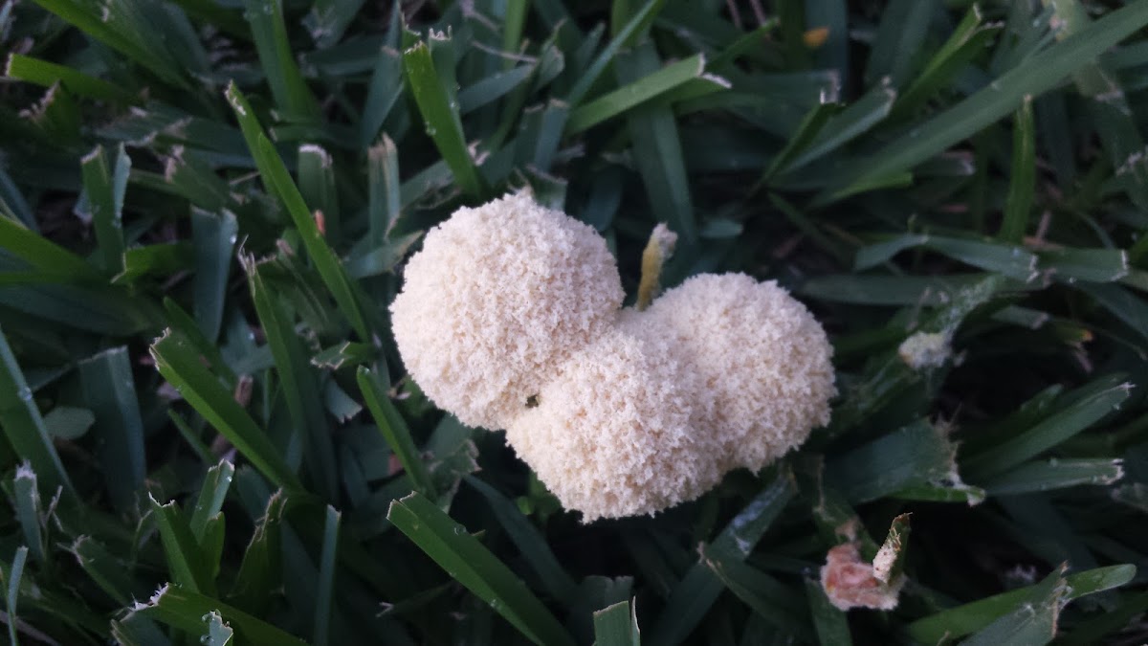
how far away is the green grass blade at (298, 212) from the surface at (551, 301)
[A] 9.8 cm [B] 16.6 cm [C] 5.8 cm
[C] 5.8 cm
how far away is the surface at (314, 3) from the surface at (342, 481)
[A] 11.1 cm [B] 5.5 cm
[A] 11.1 cm
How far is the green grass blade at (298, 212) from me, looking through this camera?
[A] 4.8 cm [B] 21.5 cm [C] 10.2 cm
[B] 21.5 cm
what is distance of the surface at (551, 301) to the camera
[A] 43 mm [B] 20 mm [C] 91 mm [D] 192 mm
[D] 192 mm
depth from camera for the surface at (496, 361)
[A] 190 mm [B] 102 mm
[A] 190 mm
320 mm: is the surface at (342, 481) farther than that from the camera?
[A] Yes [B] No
[B] No
